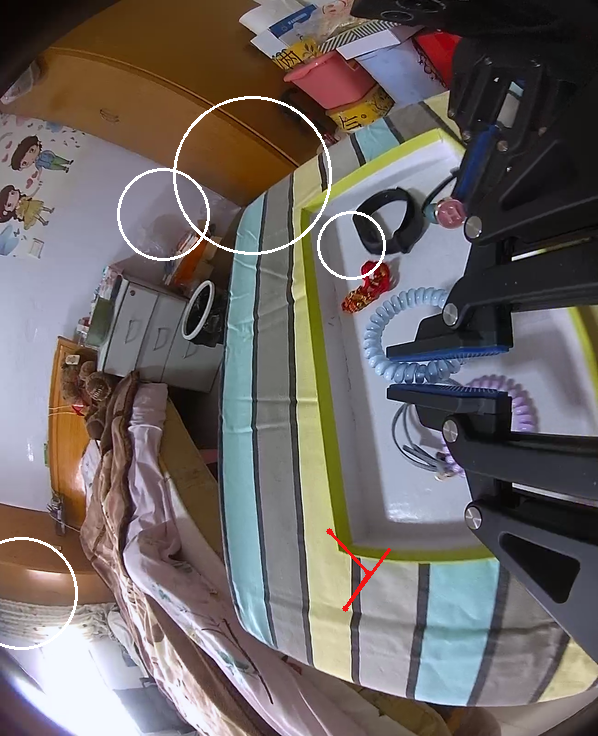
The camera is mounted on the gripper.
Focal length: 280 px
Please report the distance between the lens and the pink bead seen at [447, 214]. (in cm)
13.1 cm
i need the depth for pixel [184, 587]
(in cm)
38.9 cm
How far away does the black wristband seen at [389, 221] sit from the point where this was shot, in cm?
20.5 cm
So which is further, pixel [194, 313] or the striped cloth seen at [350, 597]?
pixel [194, 313]
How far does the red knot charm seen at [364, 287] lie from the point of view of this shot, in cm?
19.3 cm
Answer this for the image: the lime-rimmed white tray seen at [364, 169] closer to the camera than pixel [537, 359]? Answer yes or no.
no
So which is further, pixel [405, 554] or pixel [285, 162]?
pixel [285, 162]
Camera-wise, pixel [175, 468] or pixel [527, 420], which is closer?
pixel [527, 420]
